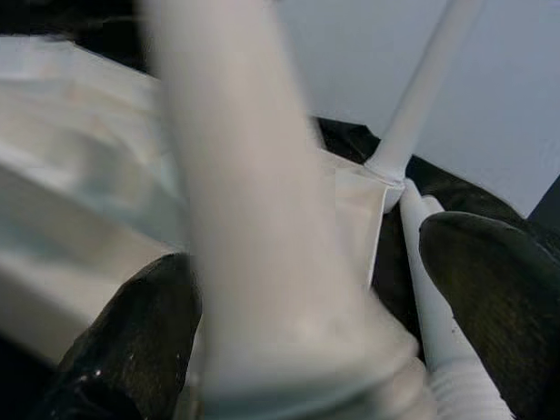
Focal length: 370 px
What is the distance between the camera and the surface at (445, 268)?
I'd estimate 8.6 centimeters.
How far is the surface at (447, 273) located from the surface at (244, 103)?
I get 6.1 centimeters.
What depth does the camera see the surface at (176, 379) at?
The surface at (176, 379) sits about 6.9 centimeters away.
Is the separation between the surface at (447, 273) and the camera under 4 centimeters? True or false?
False.
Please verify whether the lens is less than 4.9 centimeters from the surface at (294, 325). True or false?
False.
